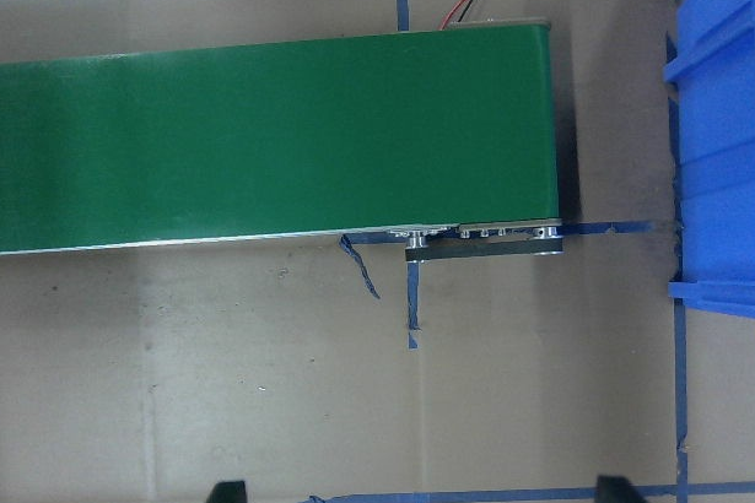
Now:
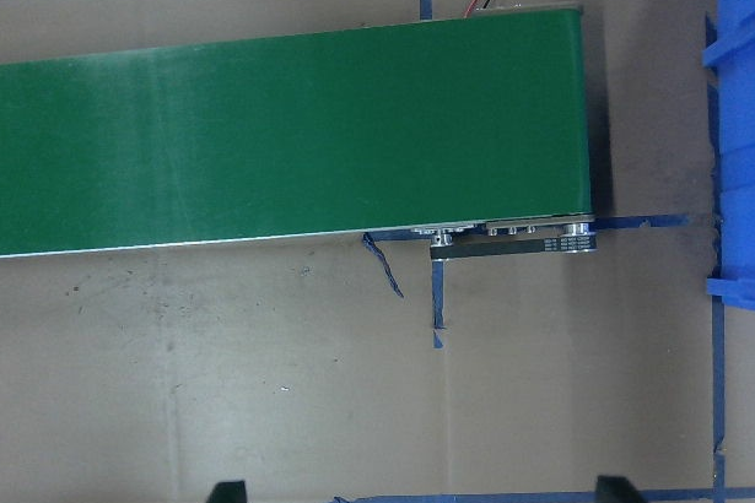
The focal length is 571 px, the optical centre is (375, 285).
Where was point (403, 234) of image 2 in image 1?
[379, 237]
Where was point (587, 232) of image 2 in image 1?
[555, 235]
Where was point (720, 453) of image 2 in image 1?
[682, 450]
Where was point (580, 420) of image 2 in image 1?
[549, 418]
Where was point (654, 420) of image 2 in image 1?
[620, 418]
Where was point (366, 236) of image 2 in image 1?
[344, 238]
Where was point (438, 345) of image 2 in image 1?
[413, 345]
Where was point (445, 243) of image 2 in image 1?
[420, 245]
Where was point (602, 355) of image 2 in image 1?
[570, 355]
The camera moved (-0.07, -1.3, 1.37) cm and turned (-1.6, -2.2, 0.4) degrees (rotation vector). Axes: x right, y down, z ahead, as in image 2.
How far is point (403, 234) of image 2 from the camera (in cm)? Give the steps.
In image 1: (379, 237)
Lens distortion: small
With the camera's turn undone = (379, 237) rotated by (1.6, 2.2, -0.4) degrees = (401, 221)
Parallax in y = 221 - 234 = -13 px
Pixels from centre = 221 - 285 = -64 px
Depth = (focal length * move down - pixels from centre * move ahead) / parallax = (571 * (-1.3) - (-64) * 1.37) / (-13) = (-742.3 - (-87.68)) / (-13) = -654.62 / (-13) = 50.4 cm
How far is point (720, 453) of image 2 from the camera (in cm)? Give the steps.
In image 1: (682, 450)
Lens distortion: small
With the camera's turn undone = (682, 450) rotated by (1.6, 2.2, -0.4) degrees = (709, 434)
Parallax in y = 434 - 453 = -19 px
Pixels from centre = 434 - 285 = 149 px
Depth = (focal length * move down - pixels from centre * move ahead) / parallax = (571 * (-1.3) - 149 * 1.37) / (-19) = (-742.3 - 204.13) / (-19) = -946.43 / (-19) = 49.8 cm
